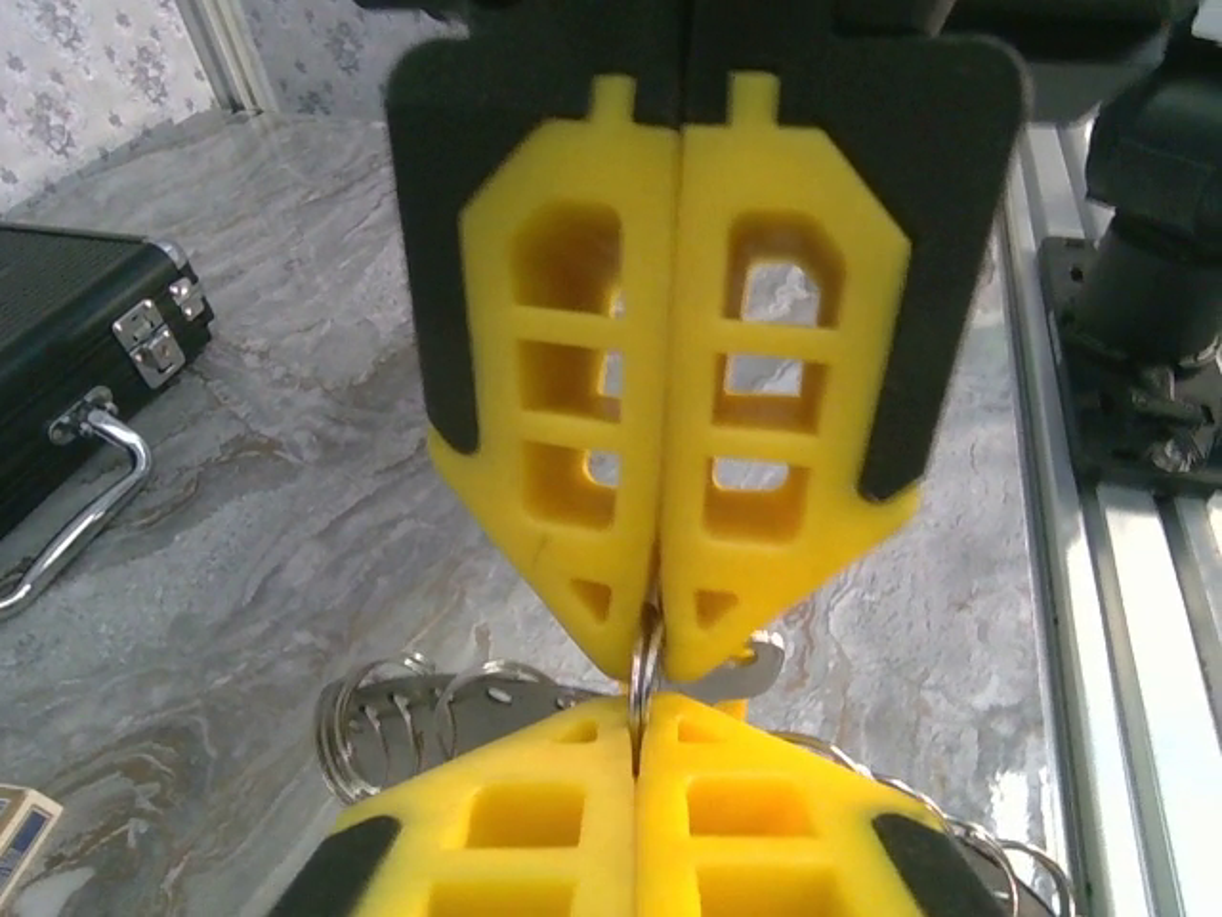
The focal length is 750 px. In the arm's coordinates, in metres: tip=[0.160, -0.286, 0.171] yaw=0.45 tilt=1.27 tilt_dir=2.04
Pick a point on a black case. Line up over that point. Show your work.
Black case: at (100, 310)
Where the gripper would land: (630, 741)
Gap right in the image: about -0.258 m
Gap up in the image: about 0.262 m
Image right, in the arm's axes = (cos(yaw), sin(yaw)) = (cos(0.45), sin(0.45)) = (0.900, 0.435)
Image up, in the arm's axes = (-sin(yaw), cos(yaw)) = (-0.435, 0.900)
Move = gap right * image right + gap up * image up = -0.258 * (0.900, 0.435) + 0.262 * (-0.435, 0.900) = (-0.346, 0.124) m
New position = tip + move = (0.160, -0.286) + (-0.346, 0.124) = (-0.186, -0.162) m
Distance to move = sqrt((-0.346)^2 + 0.124^2) = 0.368 m
Lined up already (within 0.02 m)? 0.368 >= 0.02, so no
